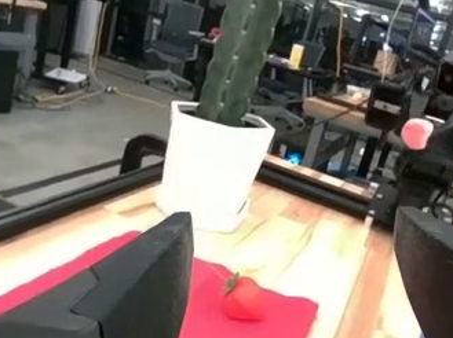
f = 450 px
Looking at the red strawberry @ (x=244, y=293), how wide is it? 36 mm.
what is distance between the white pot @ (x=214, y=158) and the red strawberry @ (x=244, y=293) 185 mm.
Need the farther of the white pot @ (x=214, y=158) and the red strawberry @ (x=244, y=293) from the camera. The white pot.
